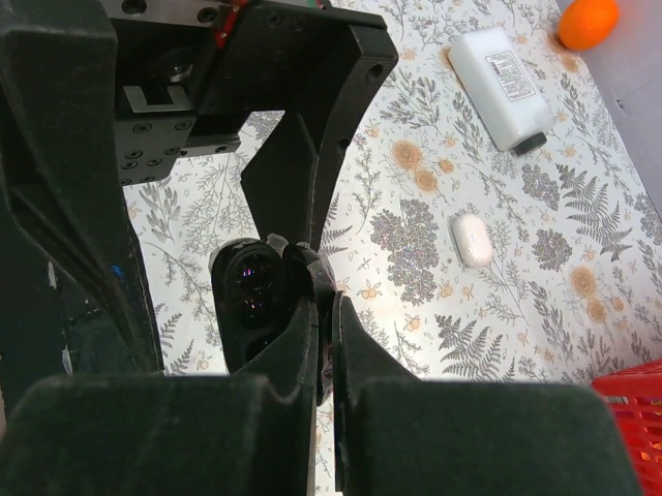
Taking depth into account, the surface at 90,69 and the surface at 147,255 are 35.5cm apart.
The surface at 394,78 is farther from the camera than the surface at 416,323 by 8.2cm.
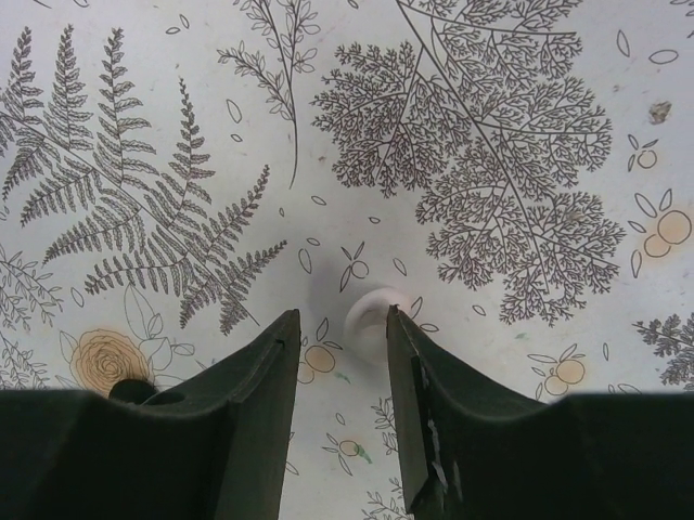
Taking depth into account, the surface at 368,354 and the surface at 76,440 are 13.9cm apart.
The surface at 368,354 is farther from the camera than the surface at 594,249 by 2.5cm.
